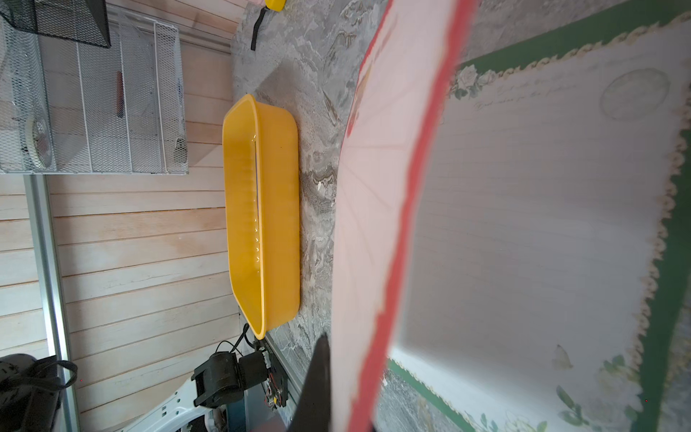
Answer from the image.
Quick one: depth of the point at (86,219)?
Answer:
About 594mm.
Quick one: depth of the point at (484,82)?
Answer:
About 154mm.
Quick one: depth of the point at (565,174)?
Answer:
About 125mm.
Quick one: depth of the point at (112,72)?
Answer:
About 559mm.
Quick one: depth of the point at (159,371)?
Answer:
About 714mm.
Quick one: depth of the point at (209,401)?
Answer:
About 458mm.
